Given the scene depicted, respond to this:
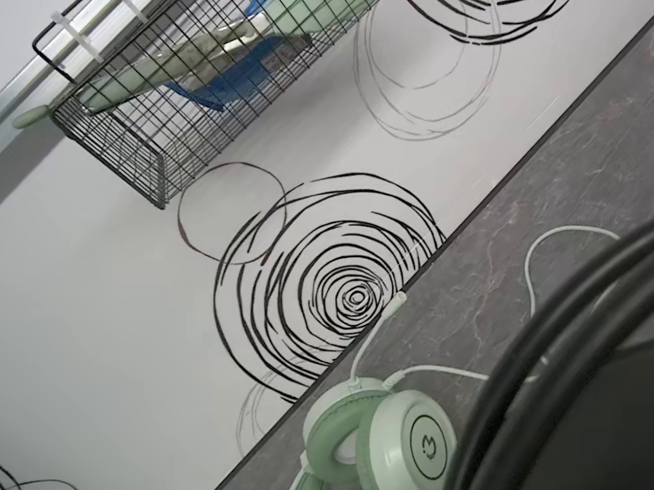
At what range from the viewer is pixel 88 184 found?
59.9cm

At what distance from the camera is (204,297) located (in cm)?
67.4

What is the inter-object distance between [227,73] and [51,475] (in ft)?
1.729

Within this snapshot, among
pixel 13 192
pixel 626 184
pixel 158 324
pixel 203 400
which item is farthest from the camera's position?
pixel 203 400

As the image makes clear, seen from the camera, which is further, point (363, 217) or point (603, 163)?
point (363, 217)

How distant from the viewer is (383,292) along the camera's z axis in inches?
28.38

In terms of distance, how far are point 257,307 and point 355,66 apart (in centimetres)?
30.6

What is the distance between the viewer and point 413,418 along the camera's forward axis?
42.9cm

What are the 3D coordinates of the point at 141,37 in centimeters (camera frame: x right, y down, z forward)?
(-15.7, -17.4, 52.2)

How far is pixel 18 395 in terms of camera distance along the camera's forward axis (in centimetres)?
66.6

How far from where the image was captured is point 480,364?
1.659ft

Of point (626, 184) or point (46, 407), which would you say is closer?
point (626, 184)

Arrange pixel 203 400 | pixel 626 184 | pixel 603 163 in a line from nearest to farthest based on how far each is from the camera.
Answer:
pixel 626 184 < pixel 603 163 < pixel 203 400

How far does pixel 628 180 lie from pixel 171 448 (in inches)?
25.62

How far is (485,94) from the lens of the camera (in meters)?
0.652

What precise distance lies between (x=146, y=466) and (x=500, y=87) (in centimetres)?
65.6

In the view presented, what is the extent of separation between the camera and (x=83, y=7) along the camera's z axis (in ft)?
1.659

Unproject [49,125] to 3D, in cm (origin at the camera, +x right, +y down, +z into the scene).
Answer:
(-25.0, -10.4, 57.0)

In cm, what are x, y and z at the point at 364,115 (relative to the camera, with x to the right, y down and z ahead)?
(5.1, -14.7, 63.4)

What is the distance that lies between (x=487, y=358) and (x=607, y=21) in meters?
0.482

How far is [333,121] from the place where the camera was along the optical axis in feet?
2.069

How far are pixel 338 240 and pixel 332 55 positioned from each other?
212 mm

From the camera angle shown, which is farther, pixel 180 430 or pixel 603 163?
pixel 180 430
